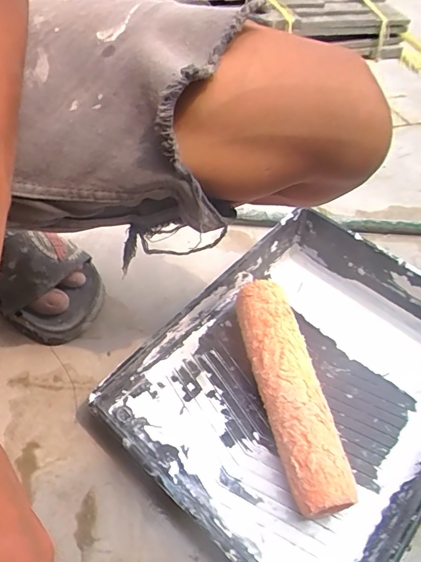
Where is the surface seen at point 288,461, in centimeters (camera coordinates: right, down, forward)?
(6.7, 15.6, 37.3)

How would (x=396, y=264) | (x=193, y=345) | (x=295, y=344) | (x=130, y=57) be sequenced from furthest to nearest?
1. (x=396, y=264)
2. (x=193, y=345)
3. (x=295, y=344)
4. (x=130, y=57)

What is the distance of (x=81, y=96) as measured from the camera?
0.27 meters

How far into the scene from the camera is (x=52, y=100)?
0.27 m

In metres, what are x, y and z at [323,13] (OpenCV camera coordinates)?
(0.262, -0.621, 1.006)

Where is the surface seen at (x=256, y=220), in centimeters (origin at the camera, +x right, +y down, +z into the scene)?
(6.8, -8.9, 64.0)

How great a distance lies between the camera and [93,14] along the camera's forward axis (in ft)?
0.89

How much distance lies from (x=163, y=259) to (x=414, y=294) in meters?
0.32

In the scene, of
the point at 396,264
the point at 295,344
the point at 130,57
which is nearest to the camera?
the point at 130,57

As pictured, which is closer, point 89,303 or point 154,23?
point 154,23

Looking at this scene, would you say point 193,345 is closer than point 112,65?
No

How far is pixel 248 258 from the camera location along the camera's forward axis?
50.9 cm

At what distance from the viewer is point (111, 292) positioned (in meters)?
0.54

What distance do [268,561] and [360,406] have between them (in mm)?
179

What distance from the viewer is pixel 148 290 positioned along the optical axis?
0.55 meters

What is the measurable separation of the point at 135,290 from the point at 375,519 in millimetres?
353

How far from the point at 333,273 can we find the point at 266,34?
365mm

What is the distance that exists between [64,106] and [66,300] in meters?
0.28

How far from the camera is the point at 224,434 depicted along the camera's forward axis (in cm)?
41.6

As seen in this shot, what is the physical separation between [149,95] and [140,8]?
0.06m

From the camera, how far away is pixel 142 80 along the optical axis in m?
0.26

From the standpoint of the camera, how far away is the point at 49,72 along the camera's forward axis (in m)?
0.27

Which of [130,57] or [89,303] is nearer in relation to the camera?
[130,57]
